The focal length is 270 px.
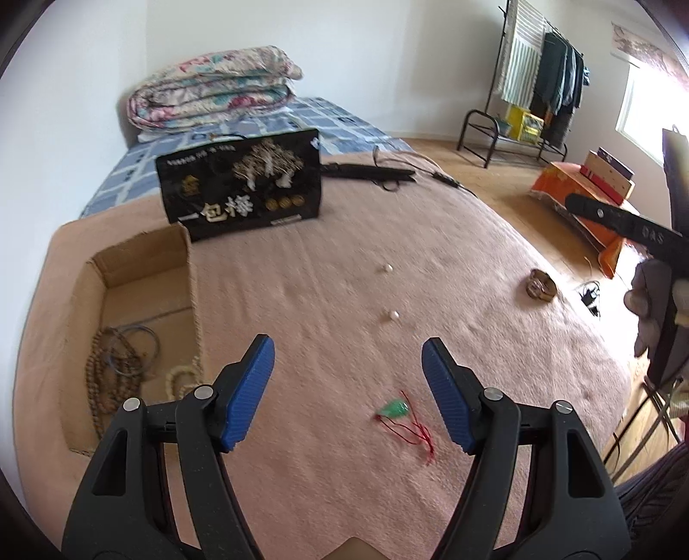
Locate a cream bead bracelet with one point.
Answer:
[181,378]

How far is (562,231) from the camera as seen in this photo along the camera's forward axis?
46.43 inches

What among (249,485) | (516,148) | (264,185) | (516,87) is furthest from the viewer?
(516,148)

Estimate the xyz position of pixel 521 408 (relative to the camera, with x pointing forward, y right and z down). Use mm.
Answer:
(66, 59, 46)

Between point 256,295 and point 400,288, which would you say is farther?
point 400,288

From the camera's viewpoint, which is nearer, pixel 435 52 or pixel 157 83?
pixel 157 83

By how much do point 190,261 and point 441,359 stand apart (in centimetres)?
25.2

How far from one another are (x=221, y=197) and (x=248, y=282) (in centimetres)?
13.1

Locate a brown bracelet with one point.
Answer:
(540, 289)

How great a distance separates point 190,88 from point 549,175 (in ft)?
6.364

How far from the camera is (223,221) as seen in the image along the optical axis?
355 mm

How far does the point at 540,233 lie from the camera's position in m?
1.106

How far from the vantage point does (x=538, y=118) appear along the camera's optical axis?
150.8 centimetres

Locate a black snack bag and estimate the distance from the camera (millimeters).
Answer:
(241, 189), 343 millimeters

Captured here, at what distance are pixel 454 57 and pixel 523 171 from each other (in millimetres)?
1108

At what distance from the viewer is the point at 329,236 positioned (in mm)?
389

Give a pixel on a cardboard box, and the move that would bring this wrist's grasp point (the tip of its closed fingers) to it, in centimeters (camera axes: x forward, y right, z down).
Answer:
(142,258), offset (15.0, -27.2, -5.2)

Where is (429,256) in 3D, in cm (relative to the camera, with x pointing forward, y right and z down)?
(37.5, 12.2, -2.2)

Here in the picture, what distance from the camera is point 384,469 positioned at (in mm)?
181

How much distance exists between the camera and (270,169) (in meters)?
0.341

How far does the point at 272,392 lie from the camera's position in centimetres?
22.3

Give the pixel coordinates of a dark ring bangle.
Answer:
(142, 348)
